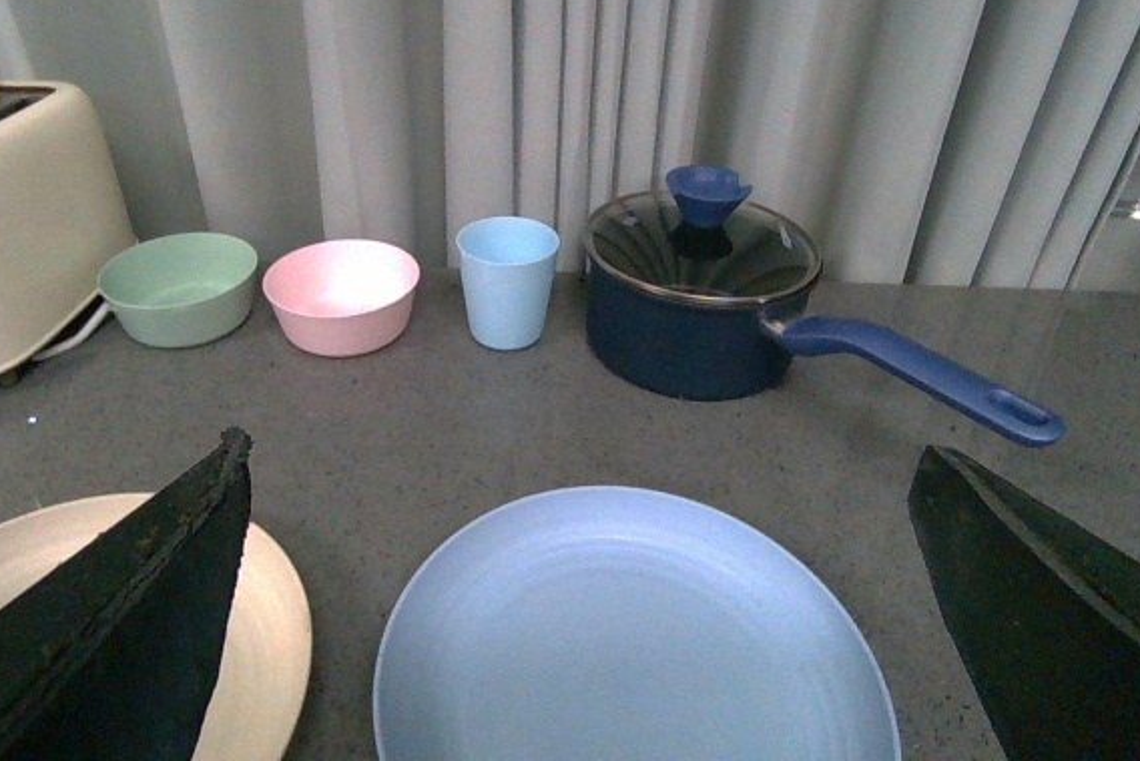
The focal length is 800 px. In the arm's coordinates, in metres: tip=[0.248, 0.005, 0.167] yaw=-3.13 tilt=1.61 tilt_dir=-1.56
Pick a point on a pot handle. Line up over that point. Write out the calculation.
Pot handle: at (922, 374)
Spot straight below the gripper: below the image
Offset right in the image ≈ 0.216 m
Offset up in the image ≈ 0.292 m
Image right, in the arm's axes = (cos(yaw), sin(yaw)) = (cos(-3.13), sin(-3.13)) = (-1.000, -0.012)
Image up, in the arm's axes = (-sin(yaw), cos(yaw)) = (0.012, -1.000)
Move = offset right · image right + offset up · image up = 0.216 · (-1.000, -0.012) + 0.292 · (0.012, -1.000) = (-0.212, -0.295) m
Target = tip + move = (0.248, 0.005) + (-0.212, -0.295) = (0.036, -0.290) m
Length of the move = √((-0.212)² + (-0.295)²) = 0.363 m
Lined up before moving (within 0.02 m)? 0.363 ≥ 0.02, so no
